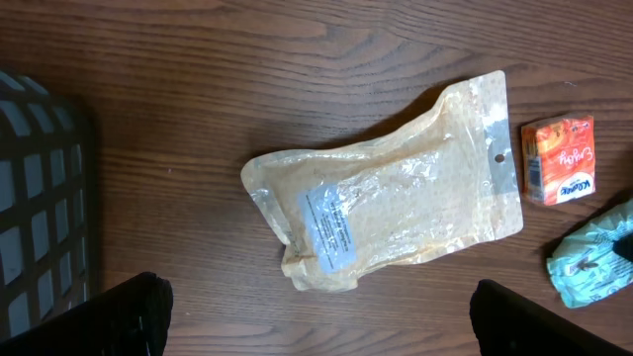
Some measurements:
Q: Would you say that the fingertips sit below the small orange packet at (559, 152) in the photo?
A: Yes.
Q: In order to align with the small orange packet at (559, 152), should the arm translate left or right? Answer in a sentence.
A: The side of the gripper that the small orange packet at (559, 152) is on is the right.
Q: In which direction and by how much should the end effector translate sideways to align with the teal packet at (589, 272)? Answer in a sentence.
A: The lateral move that lines the hand up with the teal packet at (589, 272) is 0.276 m right.
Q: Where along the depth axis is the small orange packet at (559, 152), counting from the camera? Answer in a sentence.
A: By my estimate, the small orange packet at (559, 152) is 0.281 m from the camera.
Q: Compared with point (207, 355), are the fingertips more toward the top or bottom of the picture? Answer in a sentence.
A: The fingertips are nearer the top of the picture than point (207, 355).
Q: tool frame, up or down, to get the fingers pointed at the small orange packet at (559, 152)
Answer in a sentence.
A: For pointing at the small orange packet at (559, 152), the required vertical shift in the end effector's frame is down.
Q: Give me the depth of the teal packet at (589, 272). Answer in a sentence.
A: By my estimate, the teal packet at (589, 272) is 0.321 m from the camera.
